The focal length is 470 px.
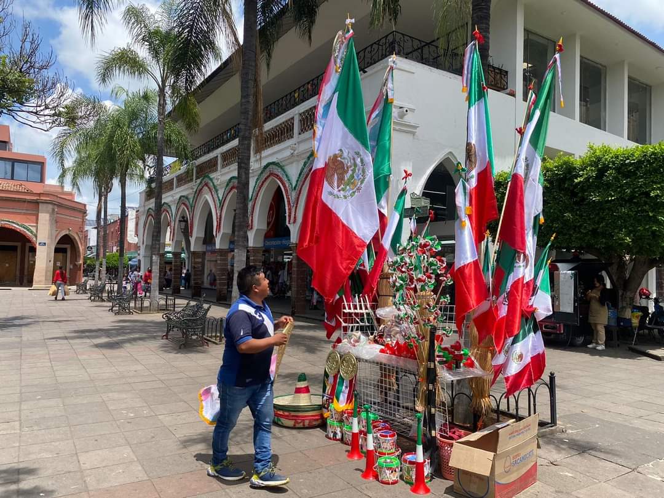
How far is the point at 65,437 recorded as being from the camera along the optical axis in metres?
4.79

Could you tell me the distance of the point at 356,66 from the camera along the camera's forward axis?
542 cm

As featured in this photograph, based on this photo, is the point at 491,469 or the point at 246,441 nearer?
the point at 491,469

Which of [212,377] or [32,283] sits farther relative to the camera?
[32,283]

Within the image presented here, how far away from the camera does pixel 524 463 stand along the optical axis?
153 inches

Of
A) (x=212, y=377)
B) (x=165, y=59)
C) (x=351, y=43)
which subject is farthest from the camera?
(x=165, y=59)

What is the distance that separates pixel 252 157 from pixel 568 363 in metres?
12.6

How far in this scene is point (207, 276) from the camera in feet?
111

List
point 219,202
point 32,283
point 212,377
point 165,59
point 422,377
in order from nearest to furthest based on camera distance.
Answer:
point 422,377 < point 212,377 < point 165,59 < point 219,202 < point 32,283

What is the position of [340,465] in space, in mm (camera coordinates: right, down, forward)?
(81, 1970, 4285)

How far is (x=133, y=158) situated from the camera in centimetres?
1883

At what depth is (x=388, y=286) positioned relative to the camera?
5.65 m

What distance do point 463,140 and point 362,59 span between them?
4.18 m

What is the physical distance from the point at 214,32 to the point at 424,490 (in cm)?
1146

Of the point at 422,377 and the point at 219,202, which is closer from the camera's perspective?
the point at 422,377

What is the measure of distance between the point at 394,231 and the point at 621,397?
15.3 ft

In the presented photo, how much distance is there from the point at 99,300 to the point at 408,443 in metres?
21.0

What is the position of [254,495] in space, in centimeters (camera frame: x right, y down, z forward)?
(-60, 192, 366)

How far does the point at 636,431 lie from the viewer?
5582 mm

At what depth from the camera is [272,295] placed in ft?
82.8

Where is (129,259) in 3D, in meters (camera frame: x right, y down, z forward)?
(-20.72, 1.10, 48.22)

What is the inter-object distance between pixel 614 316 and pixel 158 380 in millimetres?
11067

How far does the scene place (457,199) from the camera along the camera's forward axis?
15.3 ft
